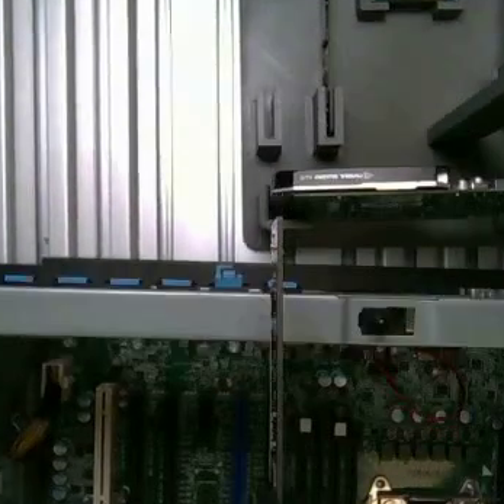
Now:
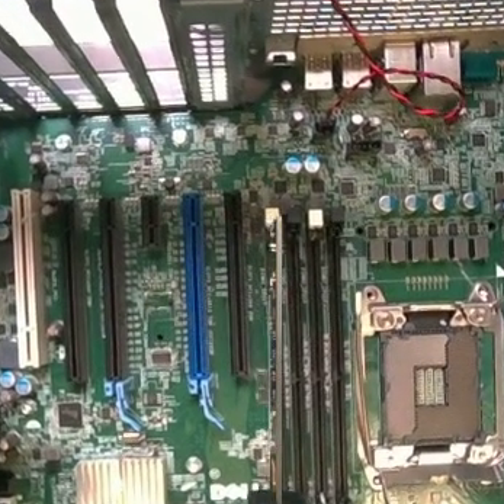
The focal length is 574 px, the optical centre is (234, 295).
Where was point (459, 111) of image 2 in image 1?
hidden
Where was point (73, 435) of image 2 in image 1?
out of view
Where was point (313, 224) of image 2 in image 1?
[337, 433]
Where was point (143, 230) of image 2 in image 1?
[199, 418]
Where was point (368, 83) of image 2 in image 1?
hidden
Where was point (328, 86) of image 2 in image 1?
hidden
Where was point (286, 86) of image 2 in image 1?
hidden
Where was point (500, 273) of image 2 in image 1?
[485, 472]
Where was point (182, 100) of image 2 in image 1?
hidden
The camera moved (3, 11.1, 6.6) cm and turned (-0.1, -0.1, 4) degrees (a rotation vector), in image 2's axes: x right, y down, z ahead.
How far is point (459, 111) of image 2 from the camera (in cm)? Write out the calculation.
In image 1: hidden, so can't triangulate
Depth ≈ 28.4 cm
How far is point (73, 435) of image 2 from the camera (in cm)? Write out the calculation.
In image 1: out of view, so can't triangulate
Depth ≈ 29.3 cm
